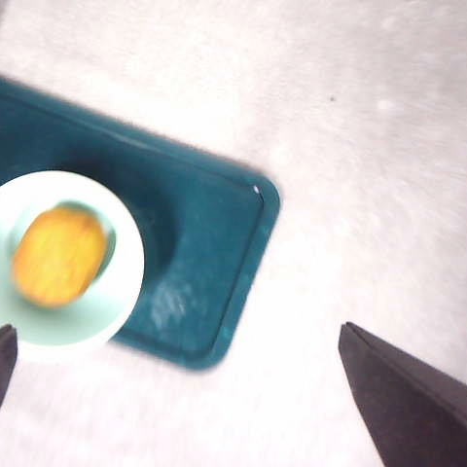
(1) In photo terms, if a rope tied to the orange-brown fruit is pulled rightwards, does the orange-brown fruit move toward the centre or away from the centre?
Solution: toward the centre
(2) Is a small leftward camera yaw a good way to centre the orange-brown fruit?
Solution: yes
